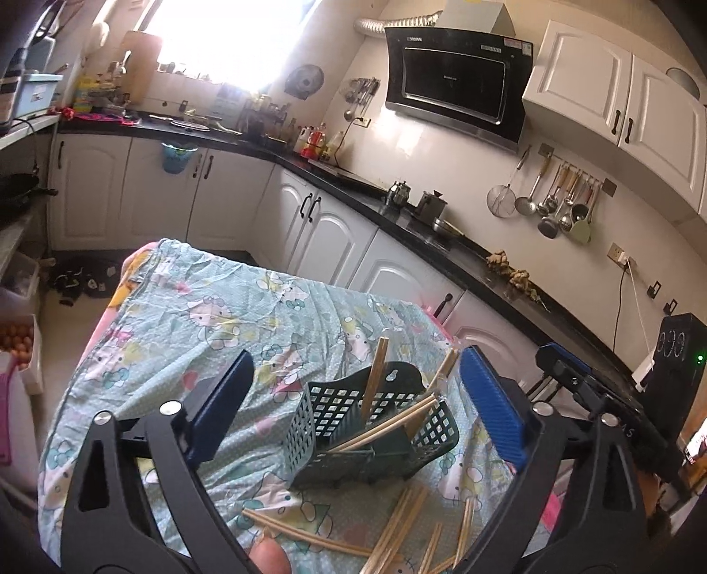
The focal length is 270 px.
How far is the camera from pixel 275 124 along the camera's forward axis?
64.91 inches

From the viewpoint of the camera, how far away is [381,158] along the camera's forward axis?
161.1cm

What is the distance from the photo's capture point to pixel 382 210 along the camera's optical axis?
1.051 meters

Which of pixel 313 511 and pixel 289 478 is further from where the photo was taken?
pixel 289 478

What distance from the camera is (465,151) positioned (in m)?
1.254

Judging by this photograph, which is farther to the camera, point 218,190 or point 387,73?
point 387,73

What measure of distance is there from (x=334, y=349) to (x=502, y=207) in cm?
110.3

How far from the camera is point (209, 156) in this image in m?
1.110

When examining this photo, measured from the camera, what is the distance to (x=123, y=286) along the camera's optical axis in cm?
35.7

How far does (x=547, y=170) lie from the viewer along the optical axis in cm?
97.7

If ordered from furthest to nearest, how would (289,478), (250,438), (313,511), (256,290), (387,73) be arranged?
(387,73), (256,290), (250,438), (289,478), (313,511)

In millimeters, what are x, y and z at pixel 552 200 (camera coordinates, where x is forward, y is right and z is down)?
(974, 924, -376)

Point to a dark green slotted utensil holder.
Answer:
[375,438]

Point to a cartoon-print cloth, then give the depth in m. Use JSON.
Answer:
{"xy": [229, 308], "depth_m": 0.451}

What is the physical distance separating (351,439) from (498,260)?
1.036 metres

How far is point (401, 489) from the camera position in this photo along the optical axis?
0.283 m

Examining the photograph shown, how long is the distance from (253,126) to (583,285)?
2.121 meters

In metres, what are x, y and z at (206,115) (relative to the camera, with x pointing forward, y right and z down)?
(1.336, -0.952, -1.072)

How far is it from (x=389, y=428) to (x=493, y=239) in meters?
1.221
